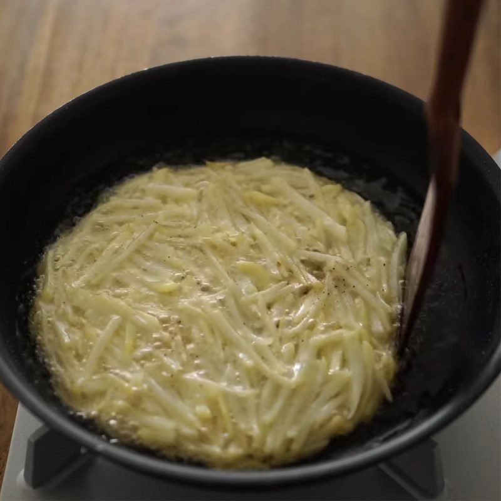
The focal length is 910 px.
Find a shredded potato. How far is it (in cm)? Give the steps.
Location: (225, 311)
Opposite edges: (34, 319), (400, 301)
Apparent size = √((400 - 34)² + (319 - 301)²) = 366 px
Real size ≈ 18.5 cm
Depth = focal length × real size / apparent size = 910 × 18.5 / 366 = 46.0 cm
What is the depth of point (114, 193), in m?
0.518
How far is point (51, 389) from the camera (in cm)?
43.6
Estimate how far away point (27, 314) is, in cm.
46.4
